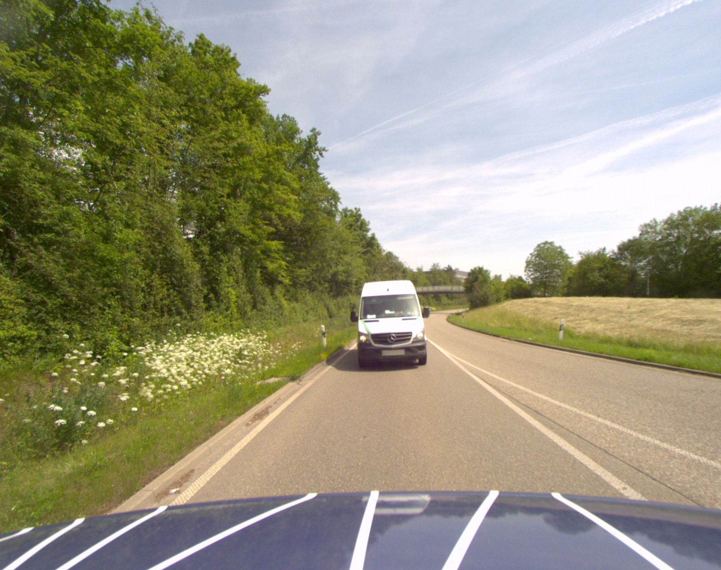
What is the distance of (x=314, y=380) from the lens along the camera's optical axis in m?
8.95

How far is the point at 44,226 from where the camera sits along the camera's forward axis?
7.39 m

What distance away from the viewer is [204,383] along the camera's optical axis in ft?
26.8

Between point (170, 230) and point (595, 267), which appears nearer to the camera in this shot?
point (170, 230)

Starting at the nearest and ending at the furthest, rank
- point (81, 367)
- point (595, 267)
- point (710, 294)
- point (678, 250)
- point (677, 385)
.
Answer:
point (81, 367), point (677, 385), point (710, 294), point (678, 250), point (595, 267)

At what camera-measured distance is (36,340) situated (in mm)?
6733

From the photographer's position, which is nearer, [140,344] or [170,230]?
[140,344]

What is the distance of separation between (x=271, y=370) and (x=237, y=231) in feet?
18.0

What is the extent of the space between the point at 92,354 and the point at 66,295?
1.29 meters

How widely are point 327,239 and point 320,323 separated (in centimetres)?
734

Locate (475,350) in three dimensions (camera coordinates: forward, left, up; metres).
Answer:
(13.84, -4.67, -2.65)

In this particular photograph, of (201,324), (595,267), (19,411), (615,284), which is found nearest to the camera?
(19,411)

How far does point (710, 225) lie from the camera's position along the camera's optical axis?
40588 mm

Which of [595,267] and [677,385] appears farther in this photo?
[595,267]

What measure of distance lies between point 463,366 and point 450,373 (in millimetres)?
1213

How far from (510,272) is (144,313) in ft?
220

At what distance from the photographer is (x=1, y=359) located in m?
6.05

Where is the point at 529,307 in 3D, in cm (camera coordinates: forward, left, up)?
(3435, -1696, -230)

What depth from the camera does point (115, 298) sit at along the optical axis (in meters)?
8.66

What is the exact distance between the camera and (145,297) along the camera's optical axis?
31.1 feet

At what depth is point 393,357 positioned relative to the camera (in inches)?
375

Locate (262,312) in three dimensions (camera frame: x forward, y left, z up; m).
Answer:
(17.37, 4.72, -1.38)

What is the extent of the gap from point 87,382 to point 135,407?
0.94 metres
